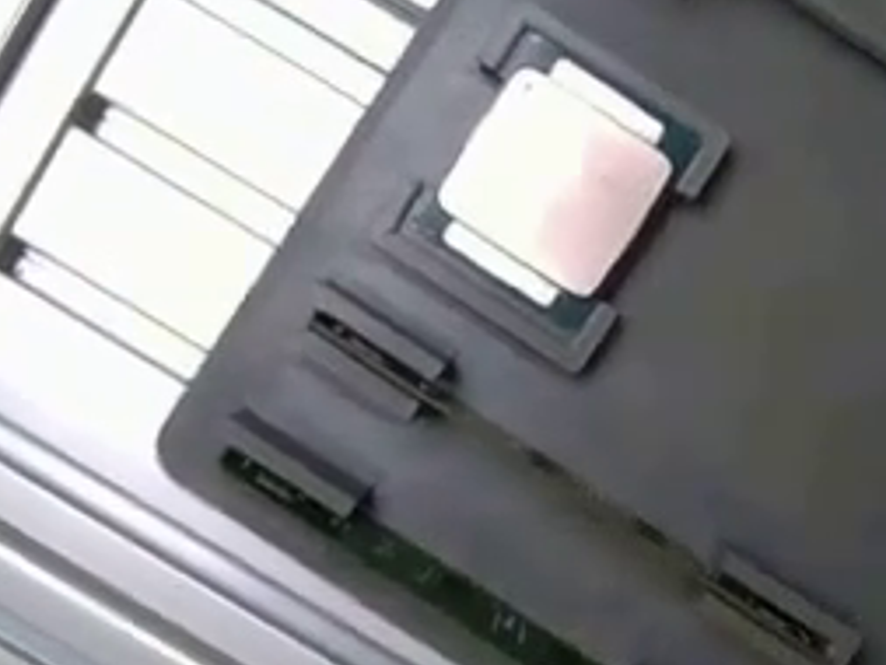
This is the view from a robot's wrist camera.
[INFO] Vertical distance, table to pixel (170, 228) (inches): 0.0
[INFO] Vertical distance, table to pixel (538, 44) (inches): 0.7
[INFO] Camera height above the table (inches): 13.0
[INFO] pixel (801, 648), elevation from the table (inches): 1.1
